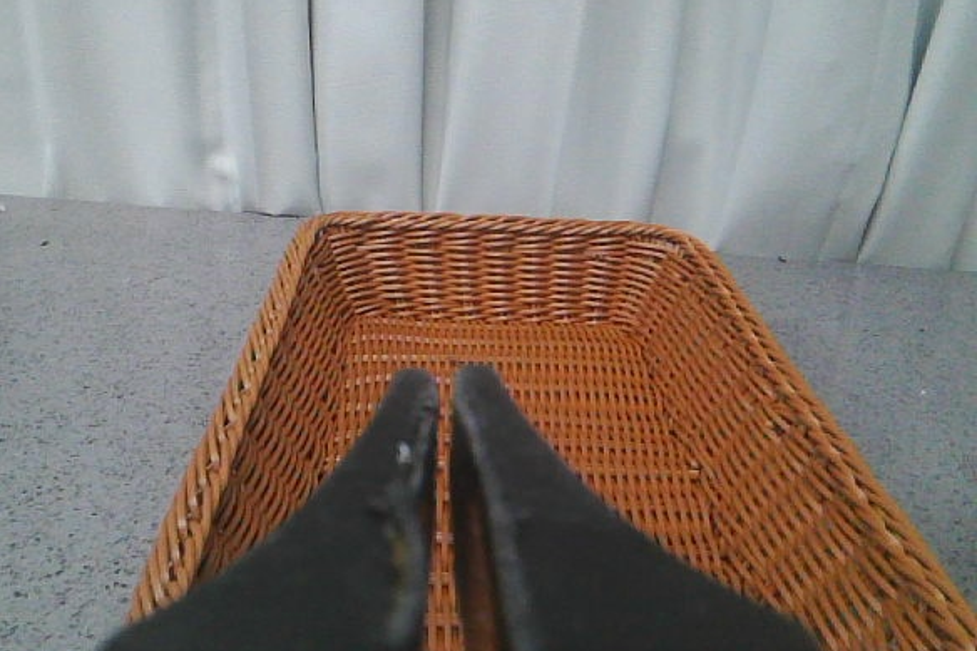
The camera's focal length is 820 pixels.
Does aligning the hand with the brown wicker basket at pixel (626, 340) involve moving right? Yes.
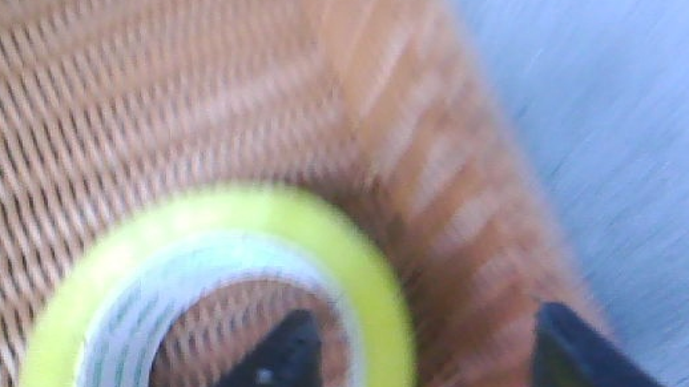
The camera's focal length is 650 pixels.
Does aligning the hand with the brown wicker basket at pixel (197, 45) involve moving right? No.
